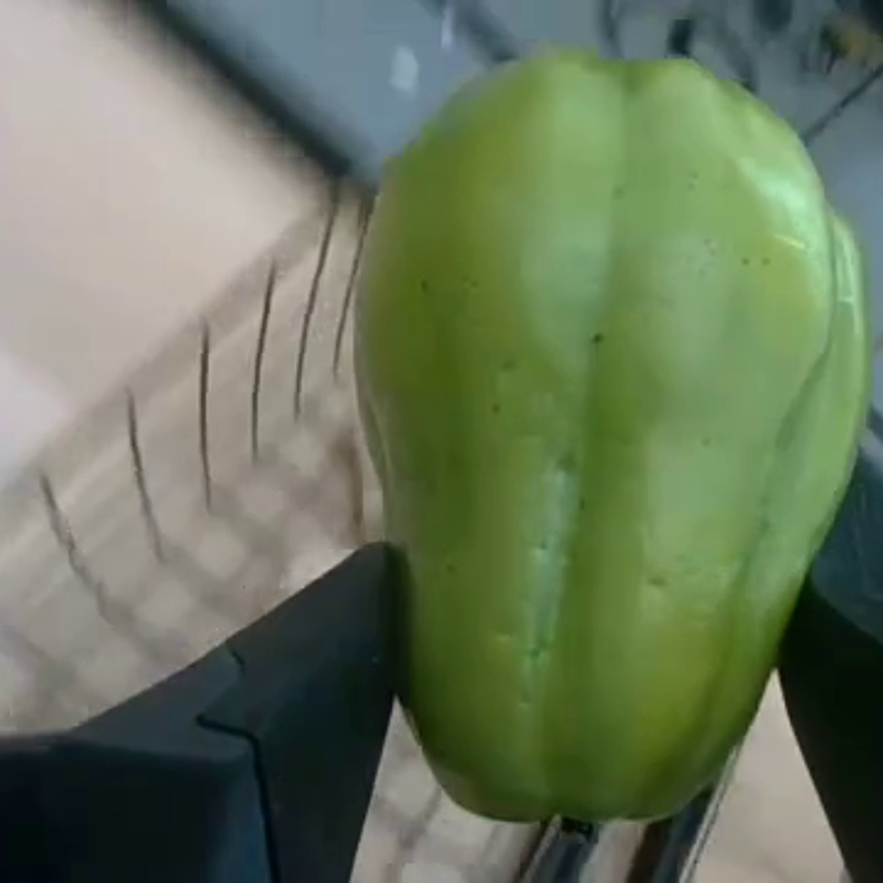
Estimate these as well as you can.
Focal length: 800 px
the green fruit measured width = 59 mm
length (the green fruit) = 88 mm
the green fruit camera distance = 84 mm
